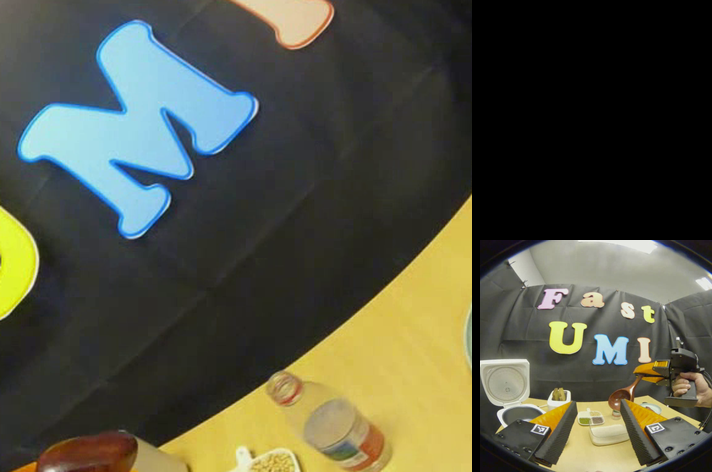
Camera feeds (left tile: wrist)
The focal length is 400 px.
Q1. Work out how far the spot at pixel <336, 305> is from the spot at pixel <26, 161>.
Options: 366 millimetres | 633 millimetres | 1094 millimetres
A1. 633 millimetres

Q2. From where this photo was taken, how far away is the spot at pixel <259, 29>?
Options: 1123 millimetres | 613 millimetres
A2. 613 millimetres

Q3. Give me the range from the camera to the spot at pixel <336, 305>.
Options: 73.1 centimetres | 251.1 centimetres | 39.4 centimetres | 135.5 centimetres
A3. 73.1 centimetres

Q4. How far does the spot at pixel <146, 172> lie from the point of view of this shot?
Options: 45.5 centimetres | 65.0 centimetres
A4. 65.0 centimetres

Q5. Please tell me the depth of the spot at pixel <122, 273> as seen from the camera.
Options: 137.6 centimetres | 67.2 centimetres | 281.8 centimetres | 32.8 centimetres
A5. 67.2 centimetres

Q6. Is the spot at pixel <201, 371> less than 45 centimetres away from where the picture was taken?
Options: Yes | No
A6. No

